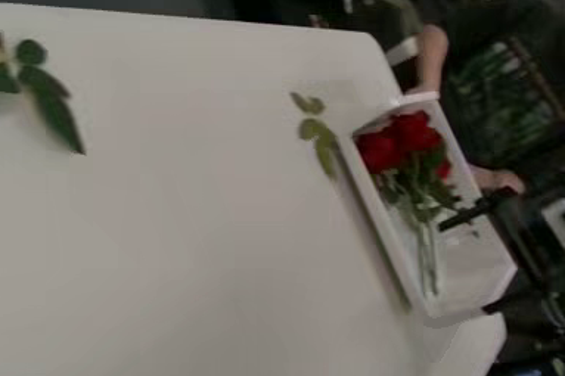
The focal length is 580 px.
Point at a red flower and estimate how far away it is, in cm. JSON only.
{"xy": [379, 152], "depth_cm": 94.8}
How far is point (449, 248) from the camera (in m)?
1.112
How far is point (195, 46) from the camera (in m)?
0.796
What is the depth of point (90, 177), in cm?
58.1
